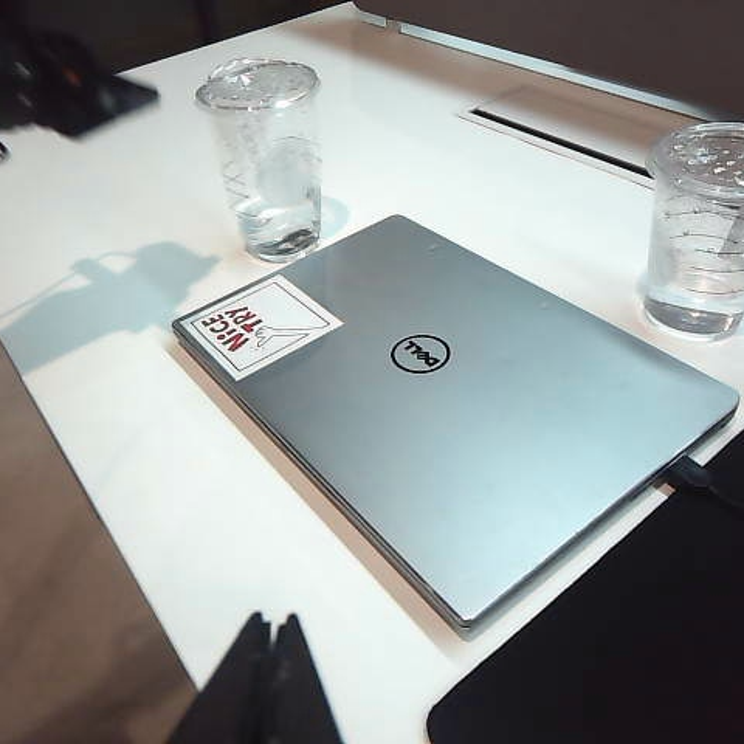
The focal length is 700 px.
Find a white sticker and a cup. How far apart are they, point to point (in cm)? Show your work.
White sticker: pixel (270, 321), depth ≈ 53.0 cm
Cup: pixel (258, 101), depth ≈ 52.9 cm
Offset in the image plane ≈ 16.5 cm
Depth offset = 53.0 - 52.9 = 0.1 cm
Total distance = sqrt(offset in the image plane^2 + depth offset^2) = sqrt(16.5^2 + 0.1^2) = 16.5 cm
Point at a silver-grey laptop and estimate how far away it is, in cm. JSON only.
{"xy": [475, 417], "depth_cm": 43.5}
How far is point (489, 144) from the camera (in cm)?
76.2
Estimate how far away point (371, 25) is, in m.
1.128
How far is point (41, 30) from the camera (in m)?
0.414
